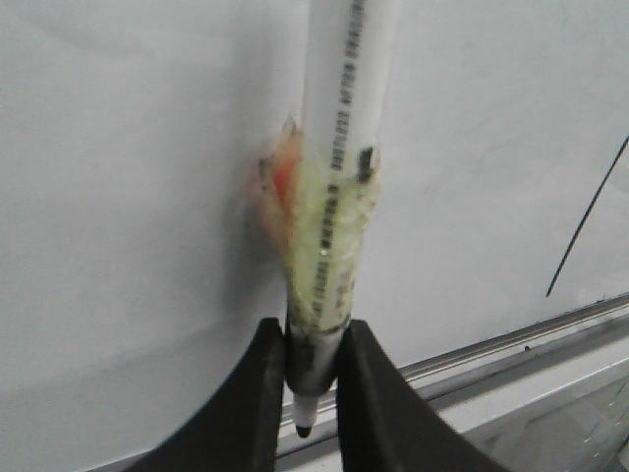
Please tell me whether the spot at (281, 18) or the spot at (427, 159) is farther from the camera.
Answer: the spot at (427, 159)
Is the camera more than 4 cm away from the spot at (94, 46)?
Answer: yep
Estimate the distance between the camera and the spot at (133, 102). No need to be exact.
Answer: ~9 cm
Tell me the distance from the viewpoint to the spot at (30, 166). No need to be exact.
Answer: ~9 cm
